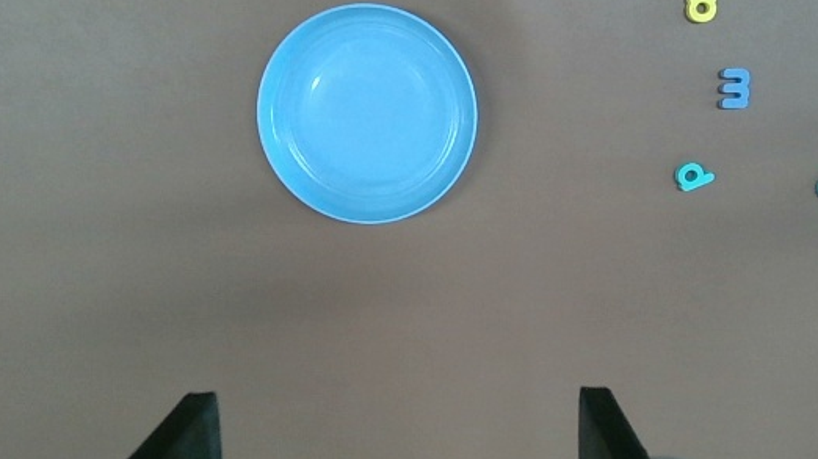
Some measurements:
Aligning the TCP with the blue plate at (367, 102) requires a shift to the left.
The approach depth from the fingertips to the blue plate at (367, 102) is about 41 cm.
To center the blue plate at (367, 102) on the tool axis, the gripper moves 6 cm left and 9 cm up.
